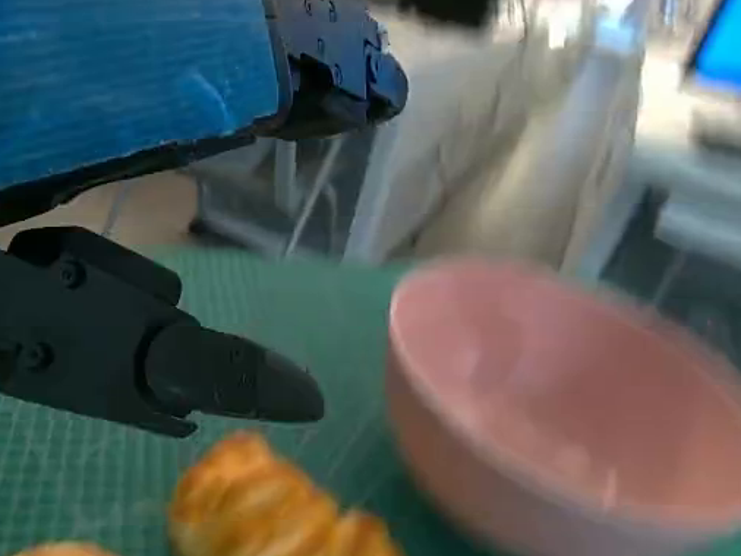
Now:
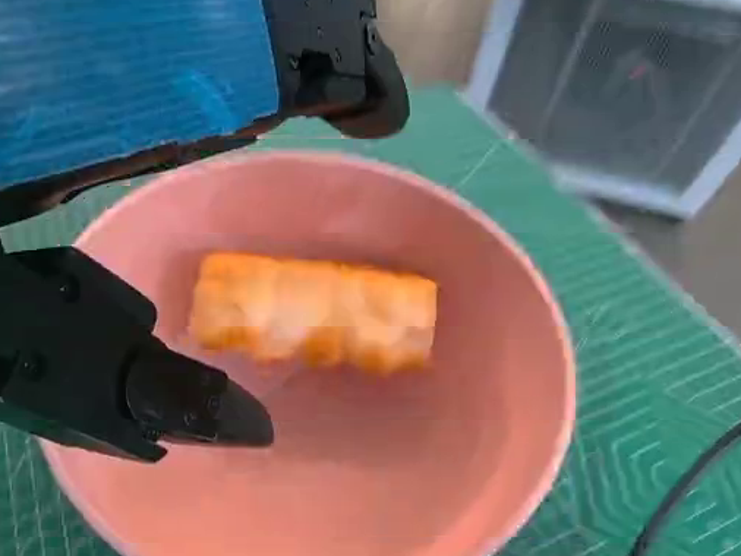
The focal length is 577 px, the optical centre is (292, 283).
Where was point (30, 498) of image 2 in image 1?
[306, 468]
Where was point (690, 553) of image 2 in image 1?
out of view
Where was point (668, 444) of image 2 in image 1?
out of view
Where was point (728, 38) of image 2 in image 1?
out of view
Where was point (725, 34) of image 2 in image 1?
out of view
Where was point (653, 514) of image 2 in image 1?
out of view
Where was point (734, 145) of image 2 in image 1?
out of view
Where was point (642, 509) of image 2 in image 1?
out of view
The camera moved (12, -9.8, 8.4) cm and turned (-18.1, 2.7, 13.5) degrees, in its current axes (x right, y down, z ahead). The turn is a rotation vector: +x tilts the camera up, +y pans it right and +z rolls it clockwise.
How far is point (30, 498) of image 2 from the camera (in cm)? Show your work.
Same point in image 1: (306, 468)
Lens distortion: small
Corrected for the turn = (306, 468) rotated by (18.1, -2.7, -13.5) degrees = (299, 276)
Disparity in x = 299 − 30 = 269 px
Pixels from centre = 299 − 292 = 7 px
Depth = (focal length × move right − pixels from centre × move ahead) / disparity = (577 × 12 − 7 × 8.4) / 269 = (6924 − 58.8) / 269 = 6865.2 / 269 = 25.5 cm
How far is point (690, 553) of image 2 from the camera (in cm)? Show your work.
Same point in image 1: out of view, so can't triangulate
Estimated depth ≈ 25.5 cm
